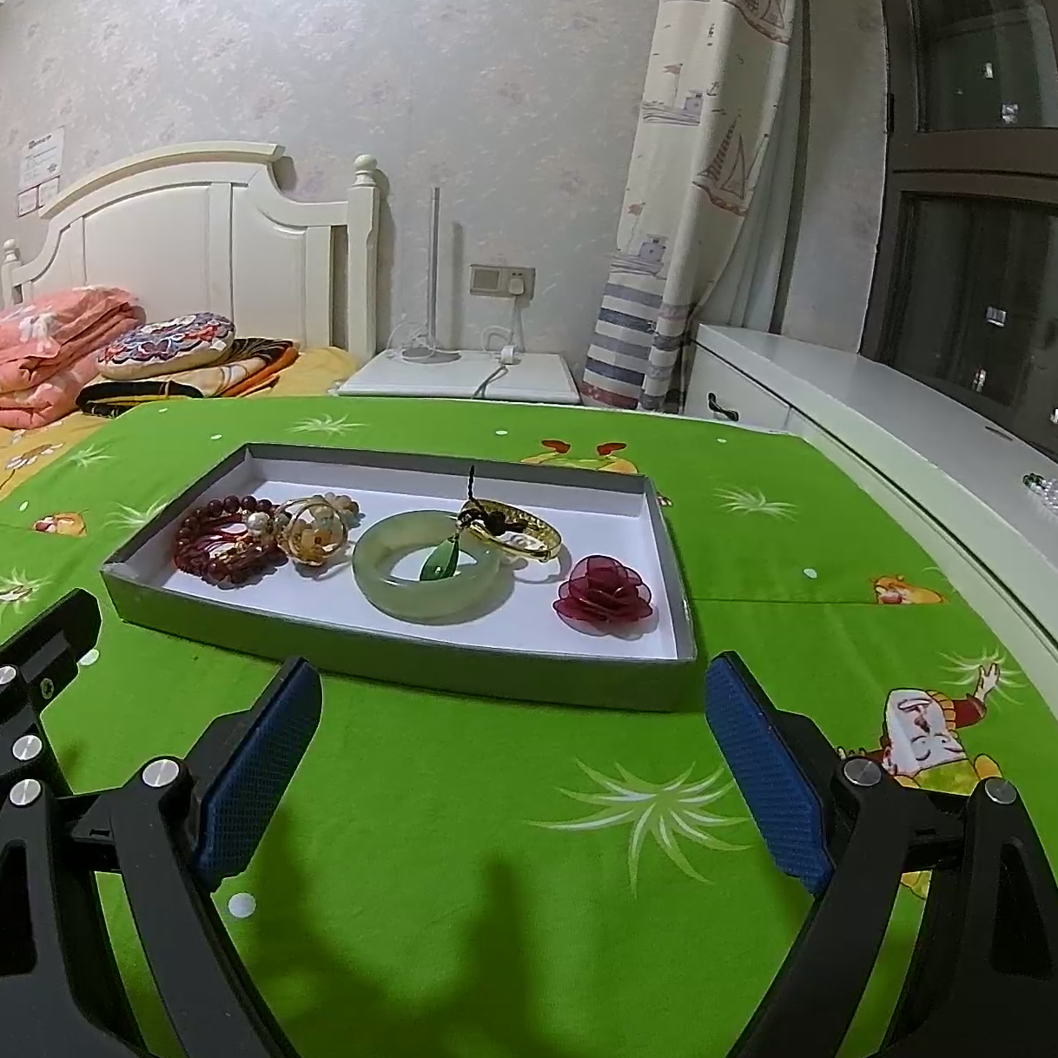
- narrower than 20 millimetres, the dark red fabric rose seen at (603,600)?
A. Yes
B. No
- B
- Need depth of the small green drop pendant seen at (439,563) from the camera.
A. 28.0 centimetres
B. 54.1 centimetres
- A
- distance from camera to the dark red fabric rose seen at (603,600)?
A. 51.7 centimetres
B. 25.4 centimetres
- B
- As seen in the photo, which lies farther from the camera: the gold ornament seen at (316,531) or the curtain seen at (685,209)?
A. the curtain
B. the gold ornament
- A
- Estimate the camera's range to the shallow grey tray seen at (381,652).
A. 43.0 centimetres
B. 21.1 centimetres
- B
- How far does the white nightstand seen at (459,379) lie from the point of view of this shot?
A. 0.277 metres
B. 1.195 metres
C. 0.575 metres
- B
